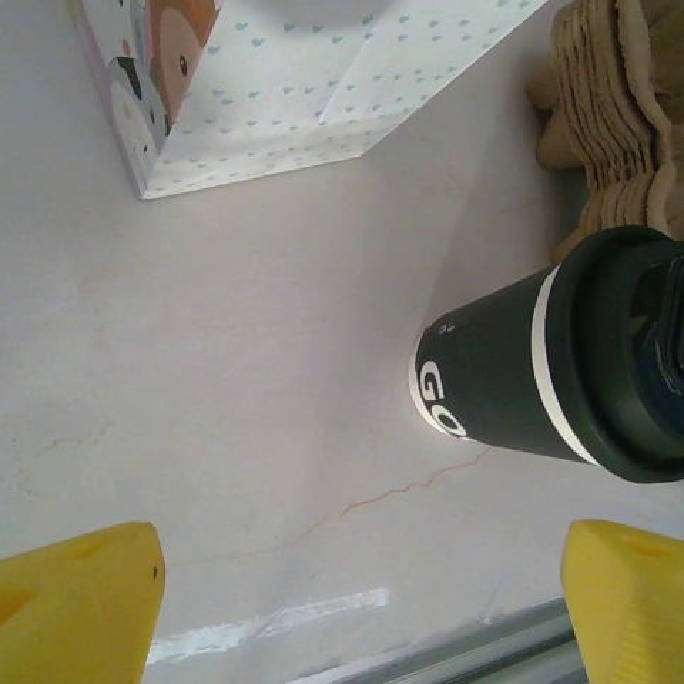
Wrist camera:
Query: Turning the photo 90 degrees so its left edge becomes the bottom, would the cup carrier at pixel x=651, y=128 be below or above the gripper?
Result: above
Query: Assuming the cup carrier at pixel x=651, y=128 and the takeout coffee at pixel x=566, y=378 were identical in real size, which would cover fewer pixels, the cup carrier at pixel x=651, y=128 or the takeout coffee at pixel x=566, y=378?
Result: the cup carrier
